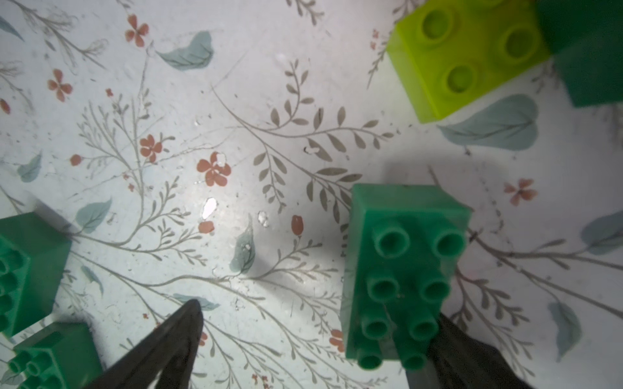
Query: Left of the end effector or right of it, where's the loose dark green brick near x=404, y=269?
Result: right
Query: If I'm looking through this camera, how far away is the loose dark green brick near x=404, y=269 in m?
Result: about 0.072 meters
